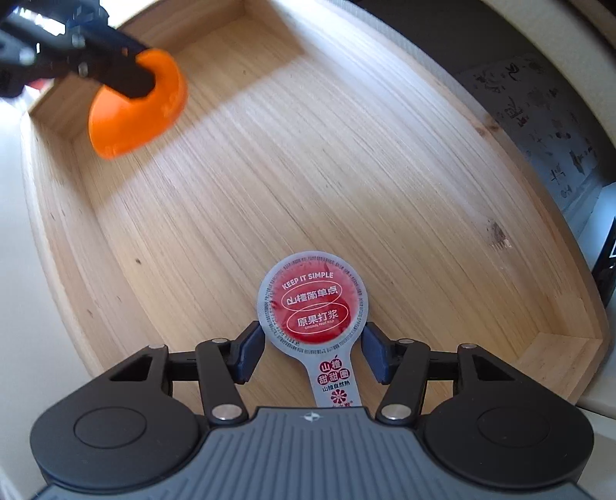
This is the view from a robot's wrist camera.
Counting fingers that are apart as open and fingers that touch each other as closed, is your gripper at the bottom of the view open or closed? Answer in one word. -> Open
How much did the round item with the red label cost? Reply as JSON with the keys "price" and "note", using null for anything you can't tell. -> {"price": null, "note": "The price can't be told from the photo."}
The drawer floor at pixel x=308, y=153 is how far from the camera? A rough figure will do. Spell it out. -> Sixteen centimetres.
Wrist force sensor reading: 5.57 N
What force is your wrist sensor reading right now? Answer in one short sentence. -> My wrist force sensor reads 5.57 N.
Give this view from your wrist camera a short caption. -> Packaged treat in a wooden tray
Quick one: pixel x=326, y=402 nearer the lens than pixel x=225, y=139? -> Yes.
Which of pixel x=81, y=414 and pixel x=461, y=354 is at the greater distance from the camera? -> Pixel x=461, y=354.
